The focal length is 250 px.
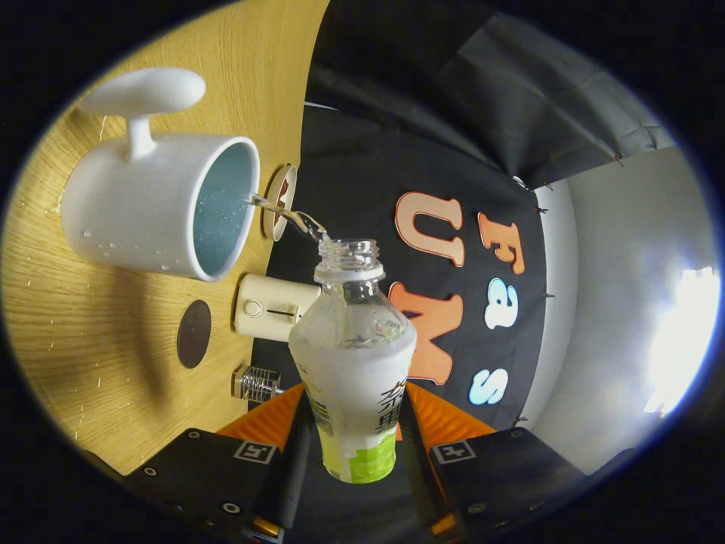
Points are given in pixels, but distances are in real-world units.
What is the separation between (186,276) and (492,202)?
127.4cm

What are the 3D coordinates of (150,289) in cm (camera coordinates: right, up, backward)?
(-14.4, -1.2, -12.2)

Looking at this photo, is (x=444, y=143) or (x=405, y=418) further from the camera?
(x=444, y=143)

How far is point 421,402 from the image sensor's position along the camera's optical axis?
0.11 m

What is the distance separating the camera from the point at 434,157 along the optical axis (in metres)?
0.98

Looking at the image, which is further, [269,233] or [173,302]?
[269,233]

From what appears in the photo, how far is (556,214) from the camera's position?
1.44 meters

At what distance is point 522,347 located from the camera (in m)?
0.94

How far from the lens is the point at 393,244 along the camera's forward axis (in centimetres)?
79.5

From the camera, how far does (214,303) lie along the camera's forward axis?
0.26m

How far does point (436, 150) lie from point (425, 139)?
88mm

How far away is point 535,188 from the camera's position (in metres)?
1.25

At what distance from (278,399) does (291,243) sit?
0.63 metres

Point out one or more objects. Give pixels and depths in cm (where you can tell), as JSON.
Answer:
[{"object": "cup", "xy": [158, 204], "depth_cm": 5.0}, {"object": "bottle", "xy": [355, 355], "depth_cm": 8.6}, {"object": "table", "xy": [86, 332]}]

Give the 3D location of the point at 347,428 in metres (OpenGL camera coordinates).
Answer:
(-0.007, -0.090, -0.101)

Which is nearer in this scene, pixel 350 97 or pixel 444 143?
pixel 350 97

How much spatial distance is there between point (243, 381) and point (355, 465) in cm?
35.2

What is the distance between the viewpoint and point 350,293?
0.10 meters
